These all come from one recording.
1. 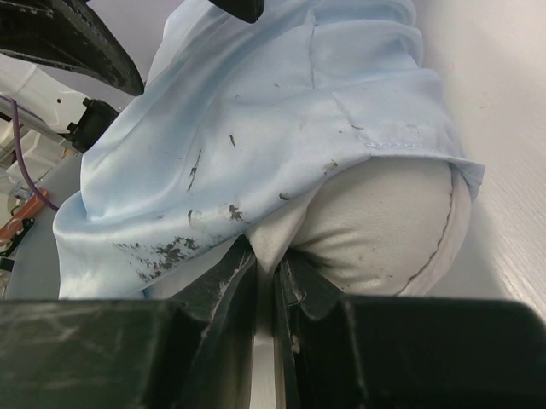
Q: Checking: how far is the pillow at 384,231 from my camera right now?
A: Approximately 11.7cm.
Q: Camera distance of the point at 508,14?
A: I'd say 33.4cm.
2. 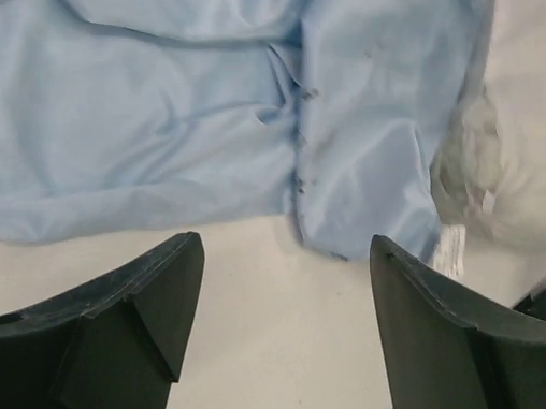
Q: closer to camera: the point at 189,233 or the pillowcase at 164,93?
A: The point at 189,233 is in front.
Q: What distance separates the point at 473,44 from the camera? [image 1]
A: Looks like 34.1cm.
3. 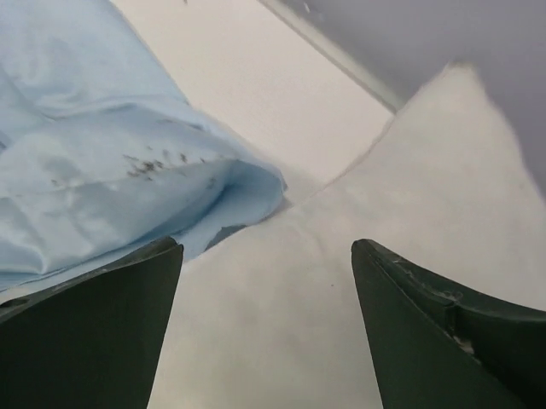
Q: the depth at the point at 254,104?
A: Somewhere near 43.7cm.
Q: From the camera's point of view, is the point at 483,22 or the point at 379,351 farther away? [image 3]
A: That's the point at 483,22.
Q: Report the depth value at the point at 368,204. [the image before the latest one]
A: 38.3cm from the camera.
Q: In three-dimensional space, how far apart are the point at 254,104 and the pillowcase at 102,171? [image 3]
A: Looks like 20.5cm.
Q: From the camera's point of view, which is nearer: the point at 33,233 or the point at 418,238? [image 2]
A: The nearer one is the point at 33,233.
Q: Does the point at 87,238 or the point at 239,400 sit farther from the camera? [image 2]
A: The point at 239,400 is further away.
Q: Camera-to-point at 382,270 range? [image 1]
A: Estimated at 11.7cm.
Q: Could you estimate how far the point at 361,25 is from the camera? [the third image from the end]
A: Roughly 16.4cm.
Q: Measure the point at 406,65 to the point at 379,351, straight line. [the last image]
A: They're about 41.7cm apart.
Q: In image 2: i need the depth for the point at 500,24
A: Roughly 39.5cm from the viewpoint.
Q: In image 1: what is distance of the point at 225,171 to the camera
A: It's roughly 13.5cm from the lens.
